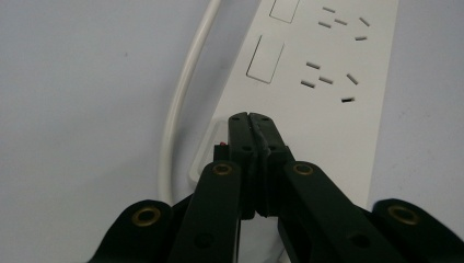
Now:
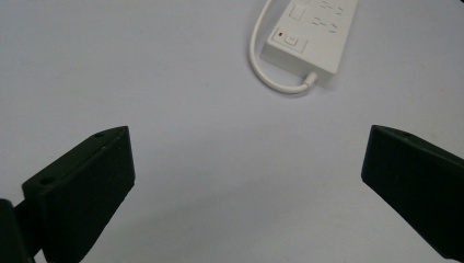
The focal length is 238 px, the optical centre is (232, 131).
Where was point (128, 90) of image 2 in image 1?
out of view
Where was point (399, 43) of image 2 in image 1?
out of view
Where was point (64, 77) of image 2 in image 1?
out of view
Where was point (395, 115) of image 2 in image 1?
out of view
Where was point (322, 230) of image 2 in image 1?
out of view
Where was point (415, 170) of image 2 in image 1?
on the gripper
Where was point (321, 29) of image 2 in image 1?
[322, 98]
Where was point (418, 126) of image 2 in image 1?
out of view
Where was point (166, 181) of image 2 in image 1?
out of view
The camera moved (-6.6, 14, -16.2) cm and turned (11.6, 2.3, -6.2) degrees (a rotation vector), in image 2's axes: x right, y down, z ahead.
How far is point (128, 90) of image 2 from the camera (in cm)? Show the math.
Same point in image 1: out of view, so can't triangulate
Depth ≈ 23.1 cm
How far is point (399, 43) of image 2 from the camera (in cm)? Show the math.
Same point in image 1: out of view, so can't triangulate
Depth ≈ 35.0 cm
